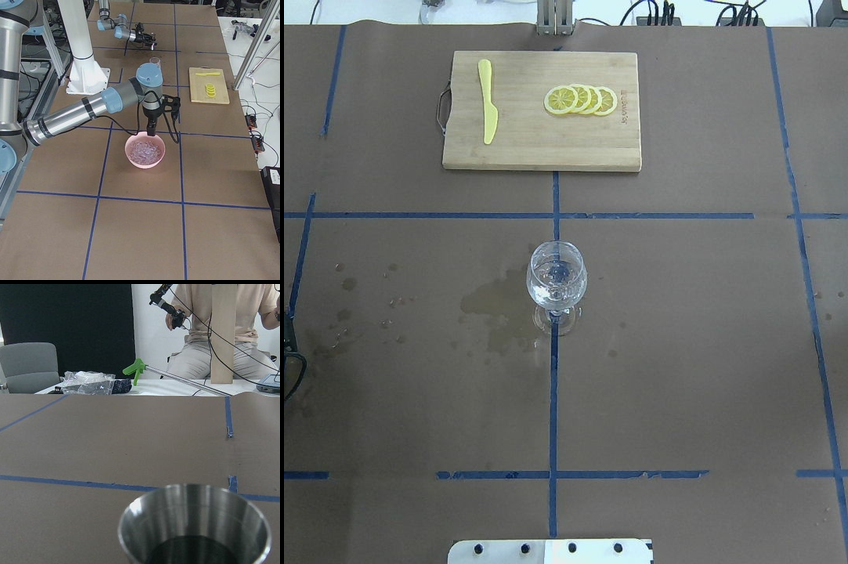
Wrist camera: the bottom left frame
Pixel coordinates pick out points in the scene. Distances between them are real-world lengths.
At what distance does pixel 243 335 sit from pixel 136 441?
1.379m

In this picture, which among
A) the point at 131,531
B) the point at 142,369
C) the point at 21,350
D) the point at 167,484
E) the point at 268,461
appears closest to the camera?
the point at 131,531

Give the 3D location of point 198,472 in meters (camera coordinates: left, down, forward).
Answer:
(-0.071, 0.059, 0.347)

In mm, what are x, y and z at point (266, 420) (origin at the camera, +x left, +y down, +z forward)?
(-222, -6, 495)

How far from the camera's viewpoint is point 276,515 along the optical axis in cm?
26.3

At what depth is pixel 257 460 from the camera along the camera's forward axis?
1.200 ft

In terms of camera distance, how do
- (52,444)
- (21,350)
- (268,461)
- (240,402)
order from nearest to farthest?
(268,461), (52,444), (240,402), (21,350)

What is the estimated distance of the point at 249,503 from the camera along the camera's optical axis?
0.326 feet

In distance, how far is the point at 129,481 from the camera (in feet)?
1.117

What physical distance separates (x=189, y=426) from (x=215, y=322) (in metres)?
0.825

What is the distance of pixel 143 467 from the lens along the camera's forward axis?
37.0 centimetres

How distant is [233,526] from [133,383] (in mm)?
1215

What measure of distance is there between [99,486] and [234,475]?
0.158 m

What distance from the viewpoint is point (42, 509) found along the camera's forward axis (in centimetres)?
30.3

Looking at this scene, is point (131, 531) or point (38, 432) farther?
point (38, 432)

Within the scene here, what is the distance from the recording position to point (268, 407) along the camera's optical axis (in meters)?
0.565

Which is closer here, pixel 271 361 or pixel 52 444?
pixel 52 444

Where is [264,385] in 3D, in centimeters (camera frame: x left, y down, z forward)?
(-46.4, -14.5, 105.2)

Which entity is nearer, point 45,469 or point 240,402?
point 45,469

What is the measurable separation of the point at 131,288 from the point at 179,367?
1.245 m

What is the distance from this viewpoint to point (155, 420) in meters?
0.533

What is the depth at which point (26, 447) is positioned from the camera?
458mm

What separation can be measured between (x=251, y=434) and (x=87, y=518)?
288 millimetres
